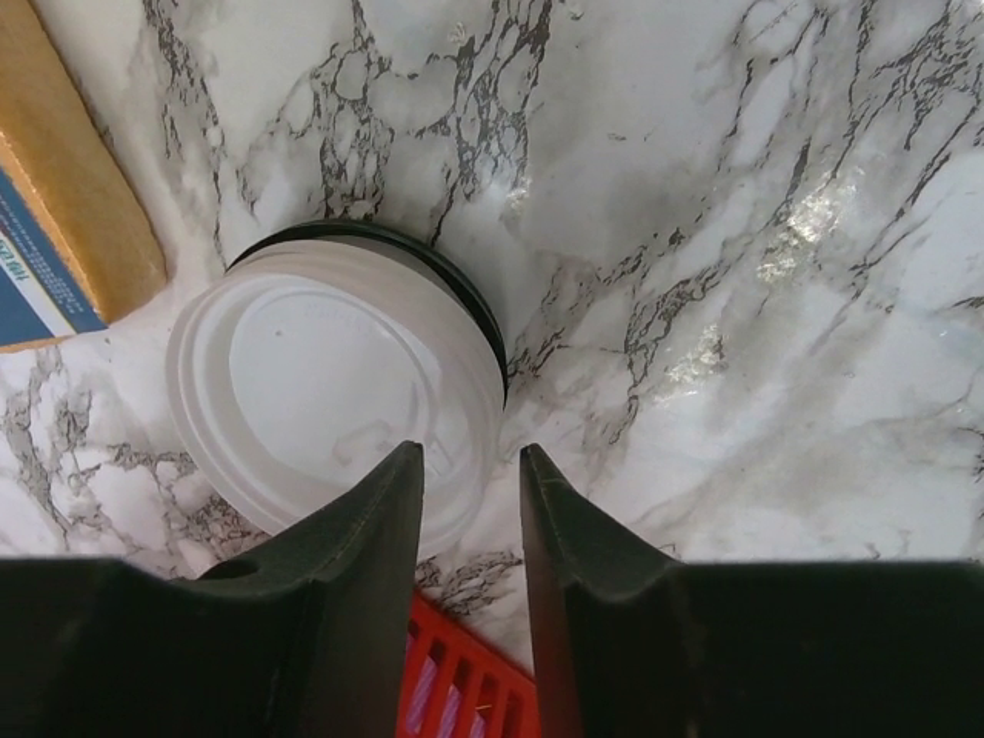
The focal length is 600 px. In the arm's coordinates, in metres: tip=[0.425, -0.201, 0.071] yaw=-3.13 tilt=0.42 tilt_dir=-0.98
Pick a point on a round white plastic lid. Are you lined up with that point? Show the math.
Round white plastic lid: at (326, 354)
Going straight down, the gripper lands at: (490, 409)
Offset right in the image ≈ -0.045 m
Offset up in the image ≈ 0.014 m
Image right, in the arm's axes = (cos(yaw), sin(yaw)) = (cos(-3.13), sin(-3.13)) = (-1.000, -0.012)
Image up, in the arm's axes = (-sin(yaw), cos(yaw)) = (0.012, -1.000)
Move = offset right × image right + offset up × image up = -0.045 × (-1.000, -0.012) + 0.014 × (0.012, -1.000) = (0.045, -0.013) m
New position = tip + move = (0.425, -0.201) + (0.045, -0.013) = (0.470, -0.214) m
Length of the move = √(0.045² + (-0.013)²) = 0.047 m
Lined up (within 0.02 m)? 0.047 ≥ 0.02, so no
